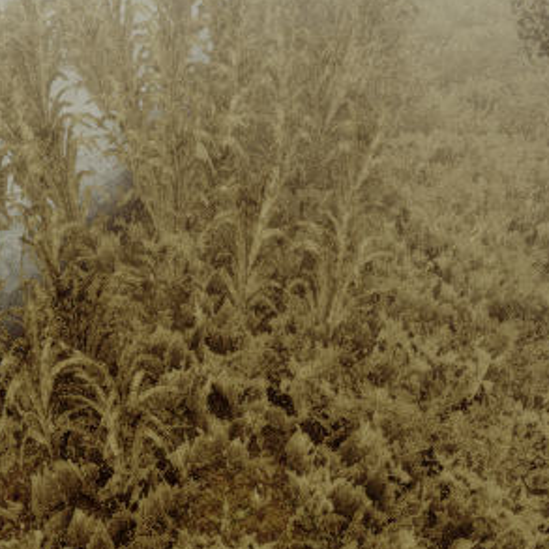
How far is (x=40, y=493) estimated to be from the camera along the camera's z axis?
159 inches

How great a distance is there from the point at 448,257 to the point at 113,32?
4.59 metres

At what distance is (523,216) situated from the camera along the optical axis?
6801mm

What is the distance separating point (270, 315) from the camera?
5.55m

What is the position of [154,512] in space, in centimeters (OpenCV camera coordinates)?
(-82, 150, 419)

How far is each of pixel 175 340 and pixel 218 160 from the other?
2.00 m

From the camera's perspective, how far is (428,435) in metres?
4.40

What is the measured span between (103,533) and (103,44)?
17.3ft

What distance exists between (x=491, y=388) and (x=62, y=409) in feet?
10.6

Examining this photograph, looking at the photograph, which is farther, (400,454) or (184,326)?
(184,326)

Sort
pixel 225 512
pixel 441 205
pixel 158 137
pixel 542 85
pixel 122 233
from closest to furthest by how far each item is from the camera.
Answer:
pixel 225 512
pixel 158 137
pixel 122 233
pixel 441 205
pixel 542 85

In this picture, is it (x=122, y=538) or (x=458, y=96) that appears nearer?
(x=122, y=538)

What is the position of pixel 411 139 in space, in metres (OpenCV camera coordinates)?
(1.49, -1.55, 6.89)

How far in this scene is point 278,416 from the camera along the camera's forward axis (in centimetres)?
472

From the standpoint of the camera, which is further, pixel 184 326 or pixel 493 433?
pixel 184 326

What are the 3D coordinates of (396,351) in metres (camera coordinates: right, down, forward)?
(0.88, 0.53, 5.05)

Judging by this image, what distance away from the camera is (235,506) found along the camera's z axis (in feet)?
14.6

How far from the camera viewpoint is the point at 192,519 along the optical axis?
4.34 meters

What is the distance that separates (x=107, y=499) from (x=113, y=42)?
16.0 ft

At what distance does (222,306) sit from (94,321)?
142 cm

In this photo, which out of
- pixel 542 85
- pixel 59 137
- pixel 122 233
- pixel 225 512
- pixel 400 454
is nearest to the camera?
pixel 225 512

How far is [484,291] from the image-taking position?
551 centimetres

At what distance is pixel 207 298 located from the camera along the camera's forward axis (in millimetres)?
5264
